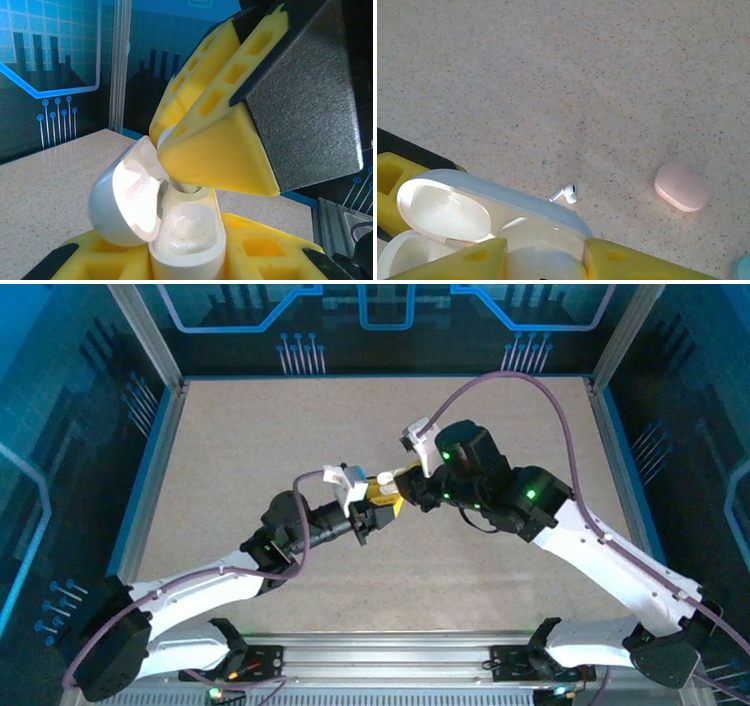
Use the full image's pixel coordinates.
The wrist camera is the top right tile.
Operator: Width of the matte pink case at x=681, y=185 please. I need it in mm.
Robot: ~59 millimetres
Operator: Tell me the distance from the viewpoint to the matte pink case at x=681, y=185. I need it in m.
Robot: ~0.367 metres
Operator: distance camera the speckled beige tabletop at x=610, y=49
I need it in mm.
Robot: ~493 millimetres
